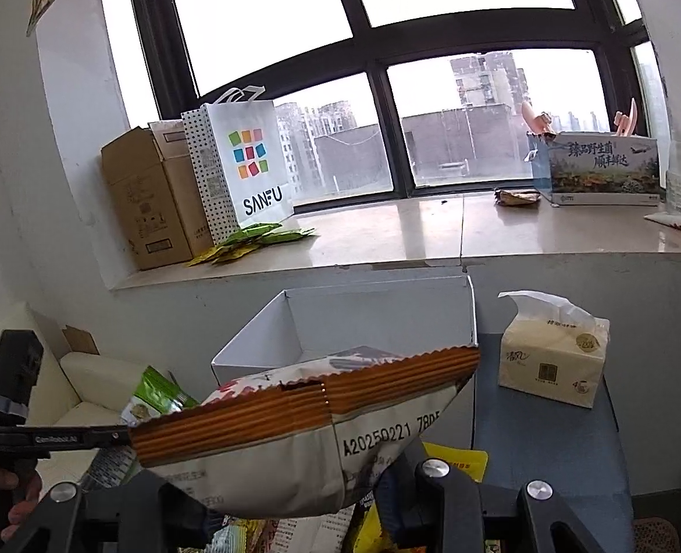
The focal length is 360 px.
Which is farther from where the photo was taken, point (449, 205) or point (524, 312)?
point (449, 205)

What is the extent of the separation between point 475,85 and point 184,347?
42.51 inches

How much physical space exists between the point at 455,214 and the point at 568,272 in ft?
1.108

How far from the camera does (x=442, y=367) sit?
0.077 meters

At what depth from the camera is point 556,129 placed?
0.807 metres

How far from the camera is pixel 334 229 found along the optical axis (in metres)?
0.847

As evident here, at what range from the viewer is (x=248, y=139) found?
97.5 cm

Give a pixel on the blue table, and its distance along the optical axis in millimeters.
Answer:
(537, 460), 296 millimeters

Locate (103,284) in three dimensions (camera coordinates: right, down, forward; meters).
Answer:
(-0.673, 0.009, 0.864)

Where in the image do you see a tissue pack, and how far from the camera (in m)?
(549,361), 0.355 m

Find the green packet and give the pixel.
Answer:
[156,402]

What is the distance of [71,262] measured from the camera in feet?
2.939

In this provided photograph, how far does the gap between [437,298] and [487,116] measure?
717mm

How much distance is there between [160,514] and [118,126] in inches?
47.20

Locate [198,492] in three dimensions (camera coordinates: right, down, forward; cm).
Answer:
(-2.9, 4.5, 6.0)

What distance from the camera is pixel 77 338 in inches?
42.75

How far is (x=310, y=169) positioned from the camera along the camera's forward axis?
1.168 m

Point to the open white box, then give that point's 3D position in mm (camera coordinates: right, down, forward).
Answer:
(363, 314), at (34, 57, 534)

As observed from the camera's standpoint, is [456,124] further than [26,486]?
Yes

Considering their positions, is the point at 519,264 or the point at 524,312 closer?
the point at 524,312

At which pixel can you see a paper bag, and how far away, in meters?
[246,169], 0.975 meters

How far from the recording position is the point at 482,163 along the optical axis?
3.187ft
